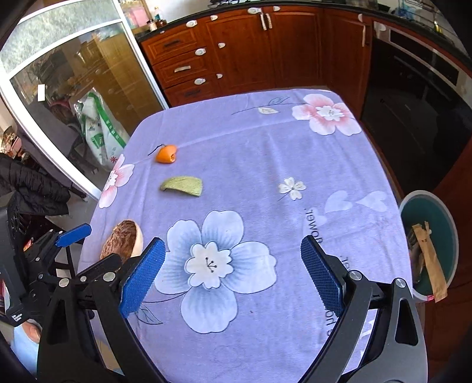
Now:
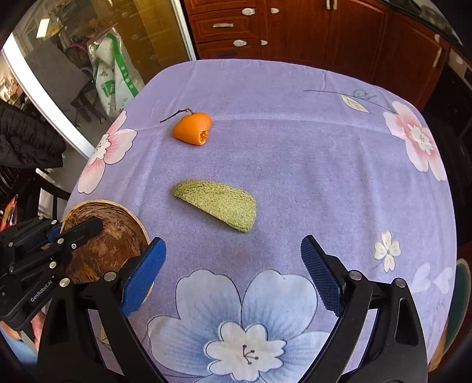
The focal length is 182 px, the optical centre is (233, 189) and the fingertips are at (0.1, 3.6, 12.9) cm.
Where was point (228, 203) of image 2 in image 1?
[186, 183]
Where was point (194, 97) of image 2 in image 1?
[165, 137]
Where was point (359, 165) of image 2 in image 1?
[264, 147]
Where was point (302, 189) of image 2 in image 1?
[227, 169]
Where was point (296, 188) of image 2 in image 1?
[223, 169]
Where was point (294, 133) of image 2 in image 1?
[222, 142]
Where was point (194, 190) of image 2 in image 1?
[170, 181]
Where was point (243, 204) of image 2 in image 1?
[195, 182]
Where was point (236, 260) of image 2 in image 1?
[196, 210]
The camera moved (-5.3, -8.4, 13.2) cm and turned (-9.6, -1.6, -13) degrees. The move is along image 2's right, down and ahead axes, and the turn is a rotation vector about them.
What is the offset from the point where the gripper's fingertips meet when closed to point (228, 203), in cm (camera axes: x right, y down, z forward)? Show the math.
Match in image 1: (186, 183)
Lens distortion: small
With the camera's turn undone = (186, 183) rotated by (9.6, 1.6, 13) degrees = (196, 142)
Disparity in y = 142 - 203 = -61 px
Pixels from centre = 142 - 189 = -47 px
Depth = (focal length * move down - pixels from centre * move ahead) / disparity = (182 * (-8.4) - (-47) * 13.2) / (-61) = (-1528.8 - (-620.4)) / (-61) = -908.4 / (-61) = 14.9 cm
Right of the camera = (x - centre x) * depth / focal length = (228 - 233) * 14.9 / 182 = -0.4 cm
Down from the camera = (y - centre y) * depth / focal length = (203 - 189) * 14.9 / 182 = 1.1 cm
From the fingertips = (right, down, depth) - fingertips = (-0.4, 1.1, 14.9) - (0.1, 3.6, 12.9) = (-0.5, -2.5, 2.0) cm
If I closed now, would that point be between the fingertips? no
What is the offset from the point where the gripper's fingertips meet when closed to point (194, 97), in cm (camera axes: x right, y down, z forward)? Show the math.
Match in image 1: (165, 137)
Lens distortion: too large to triangulate
Estimated depth: about 24.5 cm
Right of the camera: about -5.9 cm
Down from the camera: about -13.9 cm
From the fingertips = (right, down, depth) - fingertips = (-5.9, -13.9, 24.5) - (0.1, 3.6, 12.9) = (-6.0, -17.5, 11.6) cm
If I closed now, would that point be between the fingertips? no
